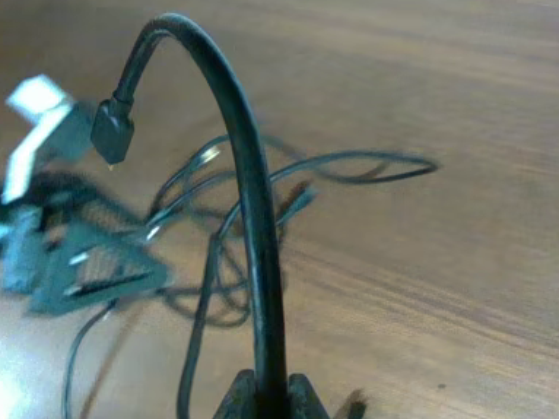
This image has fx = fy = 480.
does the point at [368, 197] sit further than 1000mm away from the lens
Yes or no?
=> No.
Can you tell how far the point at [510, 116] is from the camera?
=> 507mm.
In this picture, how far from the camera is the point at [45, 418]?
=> 472mm.
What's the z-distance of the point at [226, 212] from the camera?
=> 517mm.
